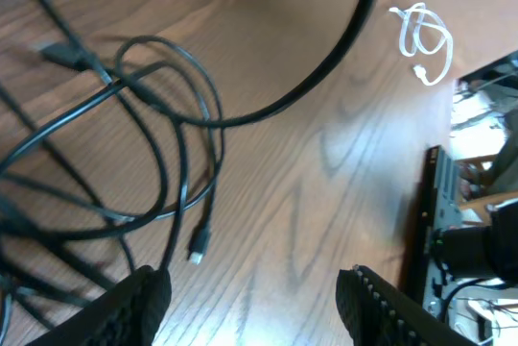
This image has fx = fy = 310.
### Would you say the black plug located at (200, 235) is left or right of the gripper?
left

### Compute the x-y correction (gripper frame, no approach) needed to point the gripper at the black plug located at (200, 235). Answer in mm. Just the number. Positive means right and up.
(-44, -85)

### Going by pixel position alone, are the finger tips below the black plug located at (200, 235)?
yes

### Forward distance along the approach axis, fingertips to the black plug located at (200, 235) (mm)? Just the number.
134

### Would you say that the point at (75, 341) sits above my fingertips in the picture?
no

